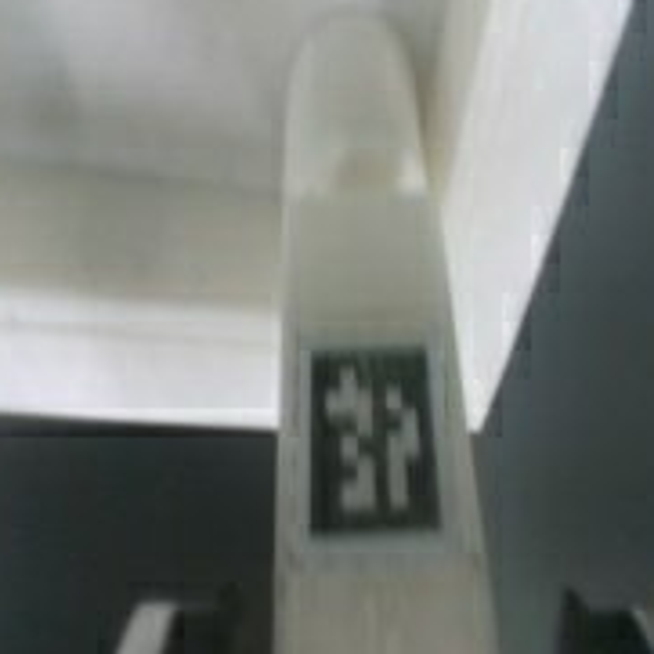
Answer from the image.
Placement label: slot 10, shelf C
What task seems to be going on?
The gripper seems to be approaching a pale, post-like part with a marker on it, perhaps to grasp it.
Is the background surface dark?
Yes, dark gray
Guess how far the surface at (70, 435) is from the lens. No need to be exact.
Roughly 20 centimetres from the viewpoint.
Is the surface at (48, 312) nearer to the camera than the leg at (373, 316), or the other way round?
That's the leg at (373, 316).
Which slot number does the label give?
The label gives slot 10.
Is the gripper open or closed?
It looks open
